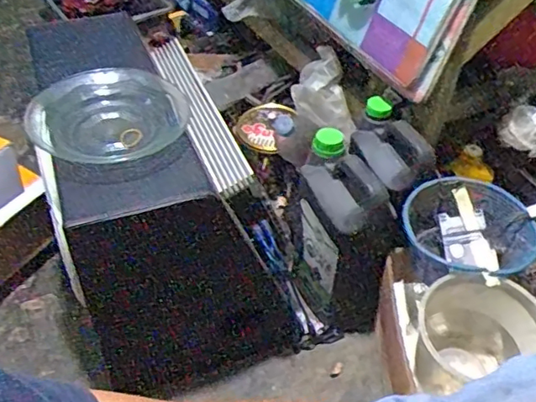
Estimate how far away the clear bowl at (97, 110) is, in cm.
82.2
